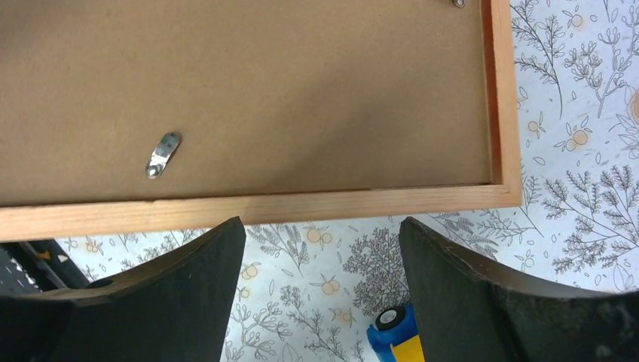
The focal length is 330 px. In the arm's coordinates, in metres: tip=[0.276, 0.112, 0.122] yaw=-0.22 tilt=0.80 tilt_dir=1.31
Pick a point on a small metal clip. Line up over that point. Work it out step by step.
Small metal clip: pixel (165, 148)
Spot straight below the gripper: (320, 223)
Gap right in the picture ≈ -0.071 m
Gap up in the picture ≈ 0.035 m
Picture right, in the arm's axes = (cos(yaw), sin(yaw)) = (cos(-0.22), sin(-0.22)) = (0.976, -0.218)
Picture up, in the arm's axes = (-sin(yaw), cos(yaw)) = (0.218, 0.976)
Move = gap right * picture right + gap up * picture up = -0.071 * (0.976, -0.218) + 0.035 * (0.218, 0.976) = (-0.062, 0.050) m
Target = tip + move = (0.276, 0.112) + (-0.062, 0.050) = (0.214, 0.162) m
Length of the move = sqrt((-0.062)^2 + 0.050^2) = 0.080 m
Already lined up (within 0.02 m)? 0.080 >= 0.02, so no
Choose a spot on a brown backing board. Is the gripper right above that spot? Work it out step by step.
Brown backing board: pixel (376, 88)
Spot straight below the gripper: (320, 223)
Gap right in the picture ≈ 0.029 m
Gap up in the picture ≈ 0.066 m
Picture right, in the arm's axes = (cos(yaw), sin(yaw)) = (cos(-0.22), sin(-0.22)) = (0.976, -0.218)
Picture up, in the arm's axes = (-sin(yaw), cos(yaw)) = (0.218, 0.976)
Move = gap right * picture right + gap up * picture up = 0.029 * (0.976, -0.218) + 0.066 * (0.218, 0.976) = (0.043, 0.058) m
Target = tip + move = (0.276, 0.112) + (0.043, 0.058) = (0.319, 0.170) m
Length of the move = sqrt(0.043^2 + 0.058^2) = 0.072 m
Lined up (within 0.02 m)? 0.072 >= 0.02, so no
